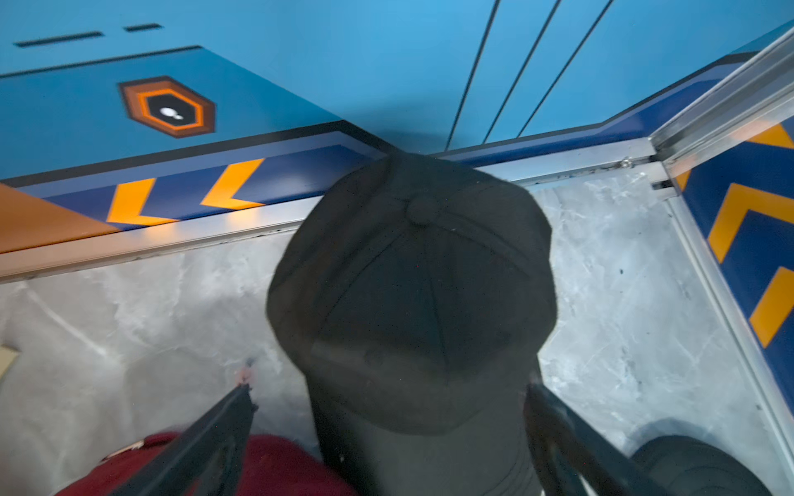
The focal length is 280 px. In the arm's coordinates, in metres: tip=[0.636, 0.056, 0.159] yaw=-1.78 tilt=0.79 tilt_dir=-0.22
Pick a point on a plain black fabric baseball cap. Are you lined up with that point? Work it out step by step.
Plain black fabric baseball cap: at (412, 304)
Going straight down, the gripper lands at: (388, 384)
Gap right in the picture ≈ 0.011 m
Gap up in the picture ≈ 0.035 m
Picture right, in the arm's axes = (cos(yaw), sin(yaw)) = (cos(-1.78), sin(-1.78)) = (-0.208, -0.978)
Picture up, in the arm's axes = (-sin(yaw), cos(yaw)) = (0.978, -0.208)
Move = gap right × picture right + gap up × picture up = 0.011 × (-0.208, -0.978) + 0.035 × (0.978, -0.208) = (0.032, -0.018) m
New position = tip + move = (0.636, 0.056) + (0.032, -0.018) = (0.668, 0.038) m
Distance to move = √(0.032² + (-0.018)²) = 0.037 m
Lined up (within 0.02 m)? 0.037 ≥ 0.02, so no
